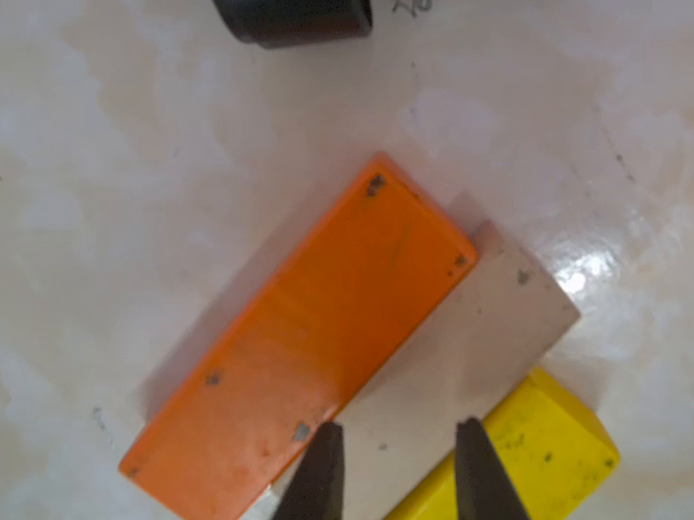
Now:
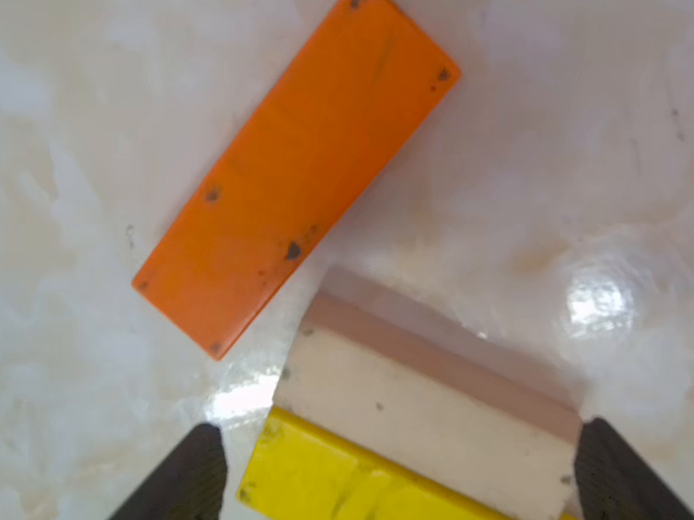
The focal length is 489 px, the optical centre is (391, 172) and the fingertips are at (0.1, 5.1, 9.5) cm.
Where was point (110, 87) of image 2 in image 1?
[43, 273]
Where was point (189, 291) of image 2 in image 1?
[188, 475]
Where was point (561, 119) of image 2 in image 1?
[514, 190]
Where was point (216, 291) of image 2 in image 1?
[220, 473]
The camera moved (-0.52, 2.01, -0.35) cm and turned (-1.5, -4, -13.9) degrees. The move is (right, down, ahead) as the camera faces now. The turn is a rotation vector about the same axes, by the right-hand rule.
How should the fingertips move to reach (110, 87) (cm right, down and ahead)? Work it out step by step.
In image 1: (43, 273)
Lens distortion: small, but non-square pixels can throw off triangulation
Depth ≈ 12.5 cm
Right of the camera ≈ -7.2 cm
Down from the camera ≈ -2.0 cm
From the fingertips = (right, down, depth) - fingertips = (-7.2, -2.0, 12.5) - (0.1, 5.1, 9.5) = (-7.3, -7.1, 3.0) cm
Would the fingertips close on that exact spot? no
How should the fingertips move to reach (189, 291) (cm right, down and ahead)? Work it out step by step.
In image 1: (188, 475)
Lens distortion: small, but non-square pixels can throw off triangulation
Depth ≈ 11.8 cm
Right of the camera ≈ -4.9 cm
Down from the camera ≈ 2.7 cm
From the fingertips = (right, down, depth) - fingertips = (-4.9, 2.7, 11.8) - (0.1, 5.1, 9.5) = (-5.0, -2.4, 2.3) cm
Would the fingertips close on that exact spot? no
